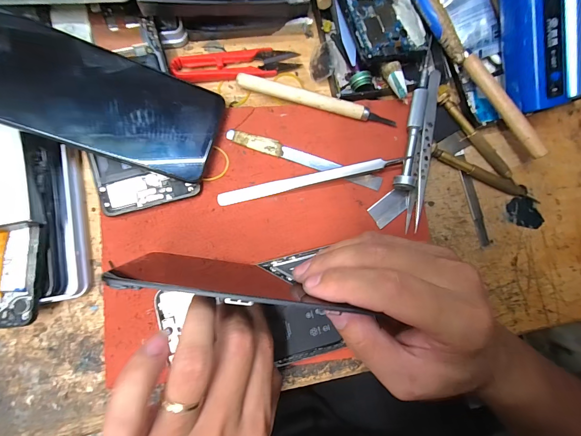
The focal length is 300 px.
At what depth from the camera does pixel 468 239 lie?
255 mm

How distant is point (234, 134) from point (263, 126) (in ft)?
0.081

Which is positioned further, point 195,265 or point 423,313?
point 195,265

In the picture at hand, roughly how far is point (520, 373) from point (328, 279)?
0.153 metres

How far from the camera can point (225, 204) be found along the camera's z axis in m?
0.235

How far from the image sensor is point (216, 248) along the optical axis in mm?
231

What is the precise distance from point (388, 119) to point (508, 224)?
0.450 feet

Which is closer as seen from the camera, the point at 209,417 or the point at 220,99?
the point at 209,417

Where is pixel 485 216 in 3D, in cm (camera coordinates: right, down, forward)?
(16.7, -0.1, 25.8)

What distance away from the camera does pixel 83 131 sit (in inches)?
7.82

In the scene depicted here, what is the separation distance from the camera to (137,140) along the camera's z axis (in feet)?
0.687

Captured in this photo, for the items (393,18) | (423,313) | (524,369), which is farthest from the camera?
(393,18)

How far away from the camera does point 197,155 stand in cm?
22.1

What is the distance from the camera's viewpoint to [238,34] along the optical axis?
9.84 inches

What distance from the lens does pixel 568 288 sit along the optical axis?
10.07 inches

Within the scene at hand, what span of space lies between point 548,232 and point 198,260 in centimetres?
29.6

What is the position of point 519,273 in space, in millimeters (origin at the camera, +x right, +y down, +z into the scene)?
(193, 47, 255)

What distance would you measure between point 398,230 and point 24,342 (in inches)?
11.47

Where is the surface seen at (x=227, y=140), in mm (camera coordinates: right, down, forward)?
(-50, -62, 239)

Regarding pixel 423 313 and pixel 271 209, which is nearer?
pixel 423 313

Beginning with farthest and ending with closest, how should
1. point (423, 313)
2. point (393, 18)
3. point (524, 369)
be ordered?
point (393, 18) → point (524, 369) → point (423, 313)

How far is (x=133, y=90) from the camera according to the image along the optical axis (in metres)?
0.212

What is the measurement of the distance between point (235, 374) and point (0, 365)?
186 millimetres
